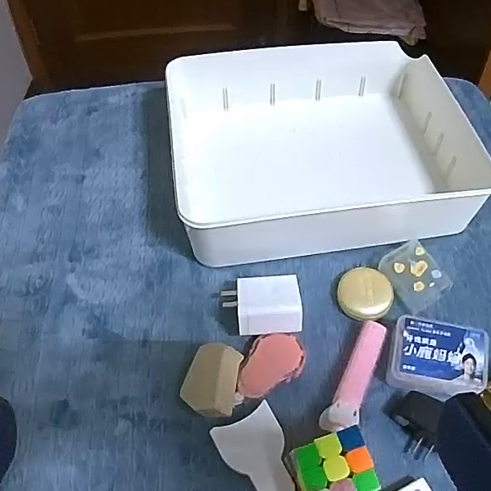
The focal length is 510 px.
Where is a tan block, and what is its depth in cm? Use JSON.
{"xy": [211, 377], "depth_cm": 40.4}
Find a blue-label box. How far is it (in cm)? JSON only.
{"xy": [441, 361], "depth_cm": 39.3}
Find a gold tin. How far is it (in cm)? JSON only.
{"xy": [363, 293], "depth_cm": 45.3}
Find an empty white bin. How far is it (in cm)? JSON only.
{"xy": [325, 164], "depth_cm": 56.0}
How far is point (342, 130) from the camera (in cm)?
58.8
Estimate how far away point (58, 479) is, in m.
0.384
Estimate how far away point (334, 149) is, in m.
0.571
